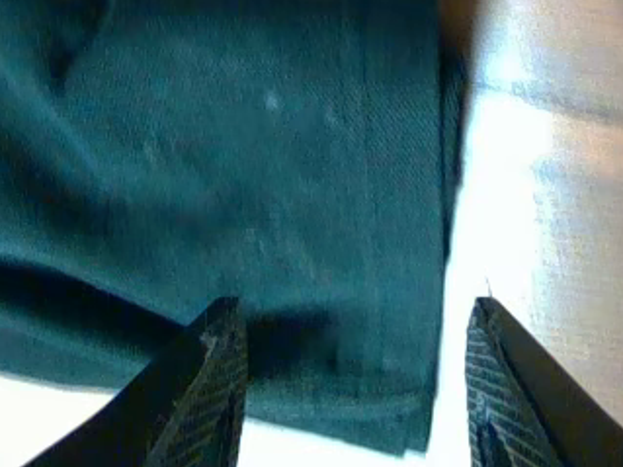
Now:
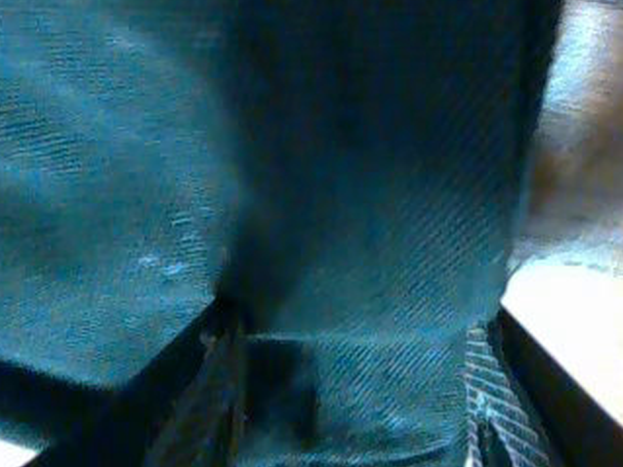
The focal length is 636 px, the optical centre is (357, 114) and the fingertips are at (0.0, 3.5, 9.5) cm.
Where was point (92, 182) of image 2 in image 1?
[221, 194]
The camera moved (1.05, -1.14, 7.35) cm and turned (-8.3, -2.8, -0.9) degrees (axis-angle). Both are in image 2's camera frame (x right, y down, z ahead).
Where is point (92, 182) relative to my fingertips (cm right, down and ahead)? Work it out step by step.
Same point in image 1: (221, 194)
Lens distortion: small
With the camera's turn undone = (221, 194) rotated by (8.3, 2.8, 0.9) degrees = (254, 99)
Disparity in x = 254 - 92 = 162 px
Pixels from centre = 254 - 357 = -103 px
Depth = (focal length * move right - pixels from centre * move ahead) / disparity = (636 * 1.05 - (-103) * 7.35) / 162 = (667.8 - (-757.05)) / 162 = 1424.85 / 162 = 8.8 cm
Right of the camera = (x - centre x) * depth / focal length = (92 - 357) * 8.8 / 636 = -3.7 cm
Down from the camera = (y - centre y) * depth / focal length = (182 - 114) * 8.8 / 636 = 0.9 cm
From the fingertips = (right, down, depth) - fingertips = (-3.7, 0.9, 8.8) - (0.0, 3.5, 9.5) = (-3.7, -2.6, -0.7) cm
Between the fingers? no
